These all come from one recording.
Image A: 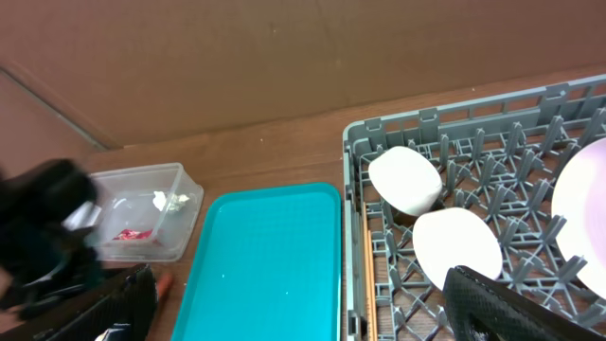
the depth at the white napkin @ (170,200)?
62.3 cm.
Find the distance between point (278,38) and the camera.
62.1 cm.
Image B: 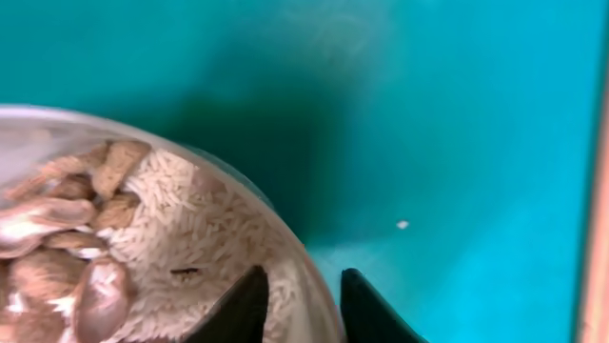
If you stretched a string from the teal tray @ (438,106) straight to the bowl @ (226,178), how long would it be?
7.4 cm.
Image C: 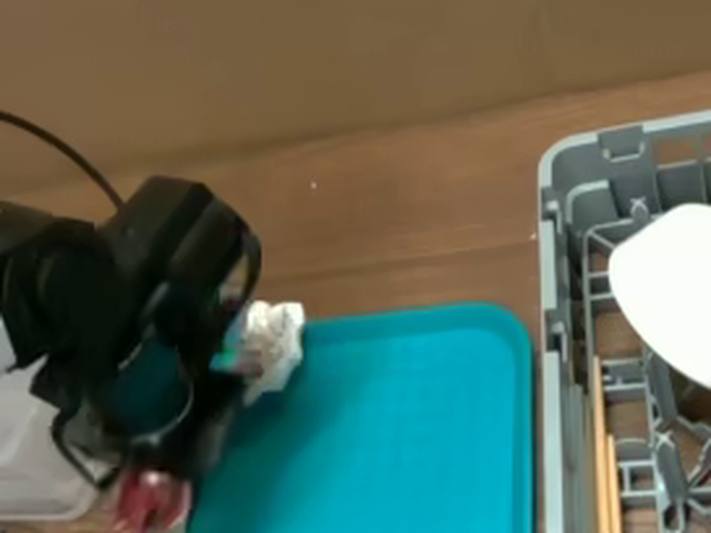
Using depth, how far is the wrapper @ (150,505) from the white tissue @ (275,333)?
16.2 cm.
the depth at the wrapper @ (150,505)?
53.5 cm.
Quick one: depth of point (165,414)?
49.5 cm.
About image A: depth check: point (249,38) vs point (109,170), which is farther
Point (109,170).
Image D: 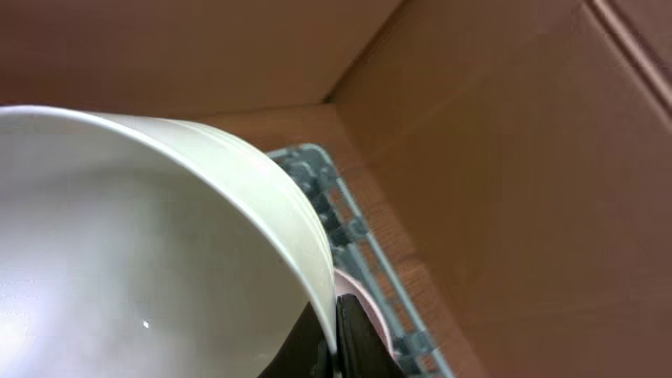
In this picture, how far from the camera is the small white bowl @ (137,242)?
13.0 cm.
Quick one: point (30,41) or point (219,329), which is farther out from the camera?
Point (30,41).
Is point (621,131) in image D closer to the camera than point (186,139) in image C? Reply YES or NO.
YES.
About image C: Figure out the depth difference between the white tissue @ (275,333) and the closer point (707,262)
18.8 cm.
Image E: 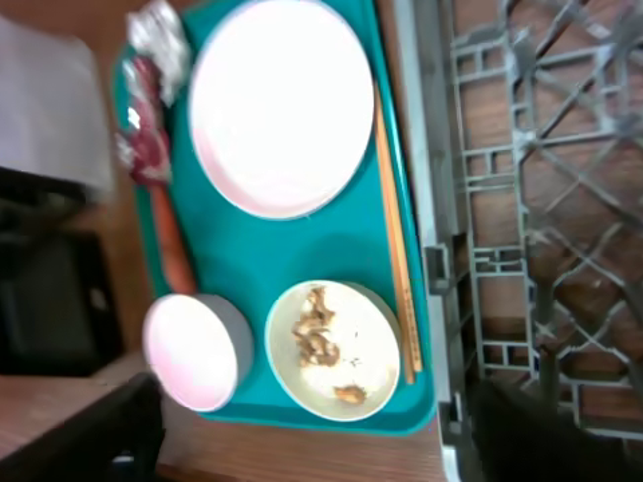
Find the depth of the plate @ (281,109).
39.4 cm.
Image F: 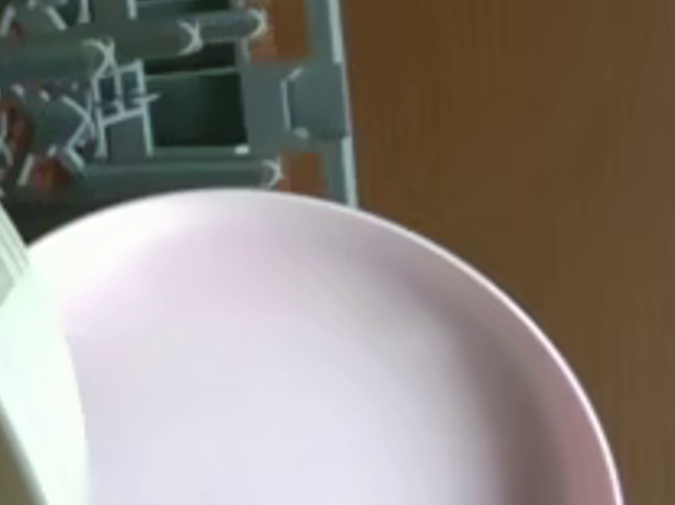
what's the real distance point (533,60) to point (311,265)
32.6 cm.
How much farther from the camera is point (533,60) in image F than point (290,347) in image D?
50.6 cm.
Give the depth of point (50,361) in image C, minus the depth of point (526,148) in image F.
-15.7 cm.
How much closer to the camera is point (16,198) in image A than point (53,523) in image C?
34.7 cm.
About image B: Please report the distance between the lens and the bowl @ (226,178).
10.0 cm.
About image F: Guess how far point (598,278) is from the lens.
59.1 cm.
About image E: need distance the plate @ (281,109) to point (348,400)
26.6 cm.
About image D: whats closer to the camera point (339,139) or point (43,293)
Point (43,293).
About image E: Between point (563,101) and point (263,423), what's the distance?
39.6 cm.
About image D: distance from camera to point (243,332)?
13.5 cm.
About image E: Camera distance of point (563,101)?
29.0 cm.
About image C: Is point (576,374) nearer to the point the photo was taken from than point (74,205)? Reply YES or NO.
YES.
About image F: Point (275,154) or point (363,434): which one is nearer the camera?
Point (363,434).
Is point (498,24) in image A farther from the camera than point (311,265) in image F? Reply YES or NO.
YES.
